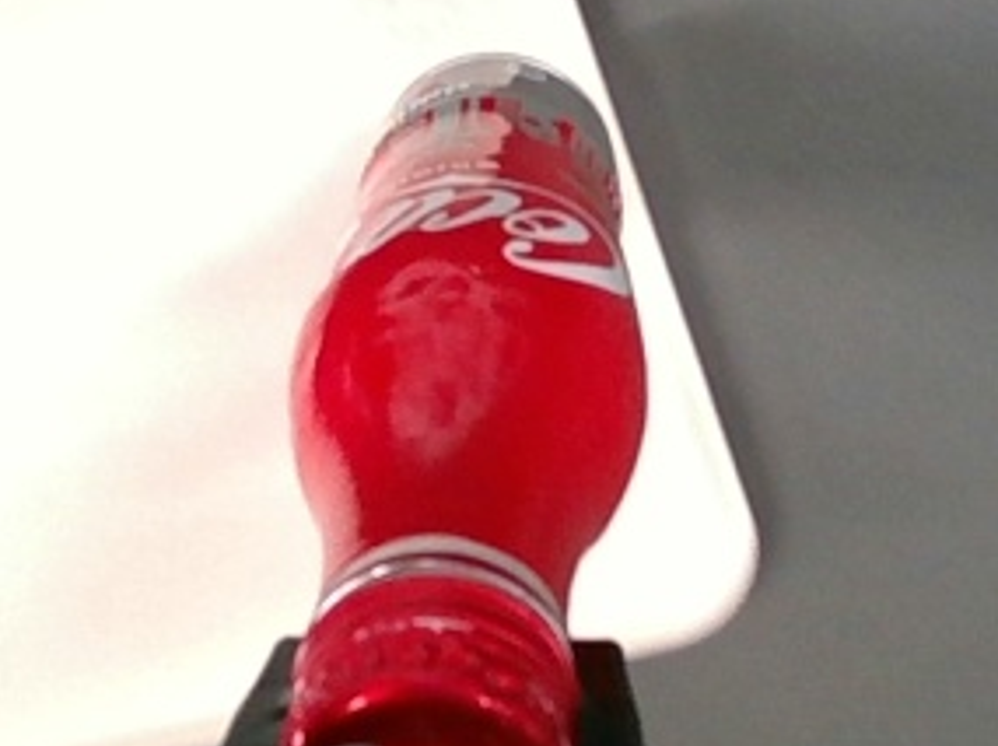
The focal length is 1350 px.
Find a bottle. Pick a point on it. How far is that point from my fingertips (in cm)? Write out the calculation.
Where the fingertips would meet: at (429, 717), depth: about 15.5 cm
Bottle: at (470, 358), depth: about 16.7 cm
Ahead = object depth - fingertip depth = 16.7 - 15.5 = 1.2 cm
Right of the fingertips: about 0.4 cm
Down from the fingertips: about -4.0 cm
Distance = sqrt(ahead^2 + right^2 + down^2) = sqrt(1.2^2 + 0.4^2 + (-4.0)^2) = 4.2 cm
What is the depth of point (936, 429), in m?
0.37
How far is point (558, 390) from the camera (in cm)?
16.8
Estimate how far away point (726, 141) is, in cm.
35.6
